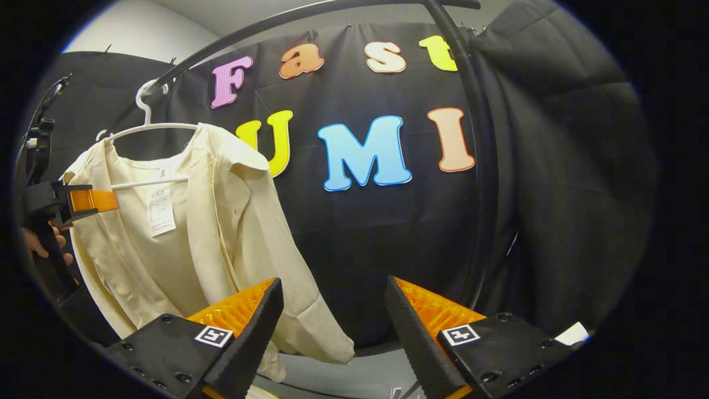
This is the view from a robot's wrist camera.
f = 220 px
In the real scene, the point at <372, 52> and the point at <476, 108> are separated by 40 in, point to point.
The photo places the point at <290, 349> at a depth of 14 in.
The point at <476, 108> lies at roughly 5 in from the camera.
